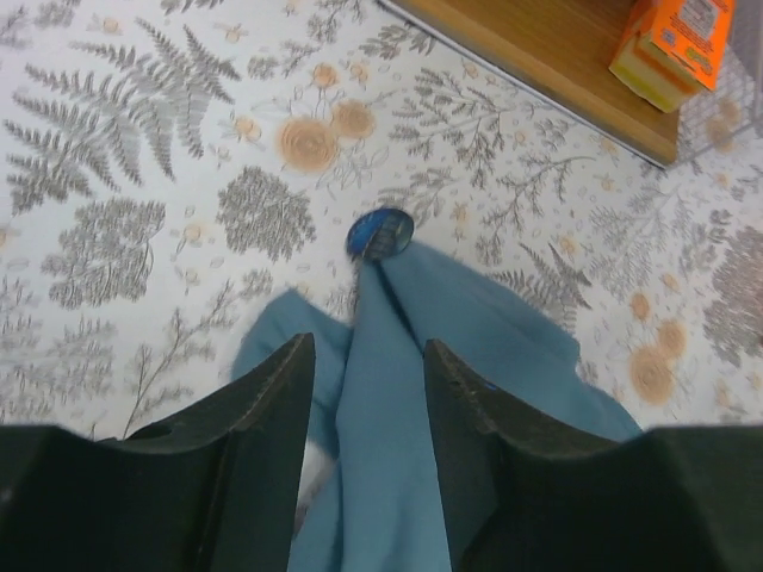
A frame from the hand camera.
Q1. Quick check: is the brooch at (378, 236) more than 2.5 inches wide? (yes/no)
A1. No.

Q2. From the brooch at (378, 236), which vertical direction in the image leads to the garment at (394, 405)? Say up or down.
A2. Down.

